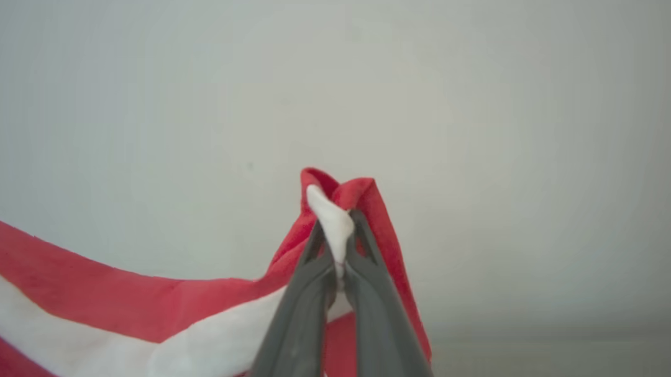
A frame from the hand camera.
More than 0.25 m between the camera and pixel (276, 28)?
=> yes
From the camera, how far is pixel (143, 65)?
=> roughly 51.2 cm
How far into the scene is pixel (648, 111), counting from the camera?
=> roughly 30.4 cm
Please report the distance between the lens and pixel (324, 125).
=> roughly 43.7 cm
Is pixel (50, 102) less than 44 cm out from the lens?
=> no
